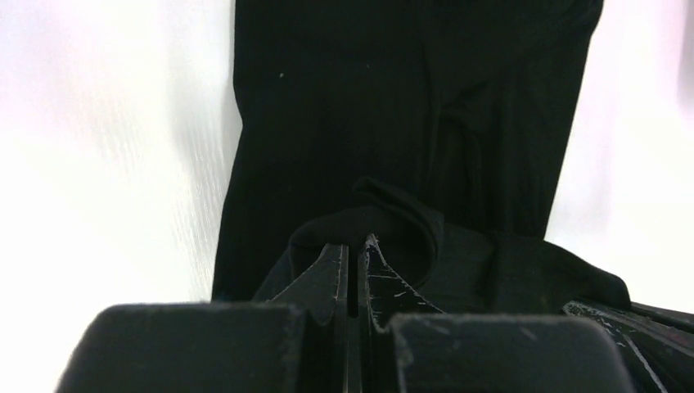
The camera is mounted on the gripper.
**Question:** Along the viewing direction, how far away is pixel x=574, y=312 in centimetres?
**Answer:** I'd say 22.2 cm.

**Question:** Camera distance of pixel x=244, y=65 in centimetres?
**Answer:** Looks like 19.3 cm.

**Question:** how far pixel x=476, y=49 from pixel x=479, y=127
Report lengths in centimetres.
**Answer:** They're about 5.1 cm apart.

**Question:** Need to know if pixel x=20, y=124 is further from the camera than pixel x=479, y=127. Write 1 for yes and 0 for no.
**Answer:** 0

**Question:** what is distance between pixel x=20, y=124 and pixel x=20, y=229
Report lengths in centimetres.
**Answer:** approx 5.3 cm

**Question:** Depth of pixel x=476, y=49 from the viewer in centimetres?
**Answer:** About 22.6 cm.

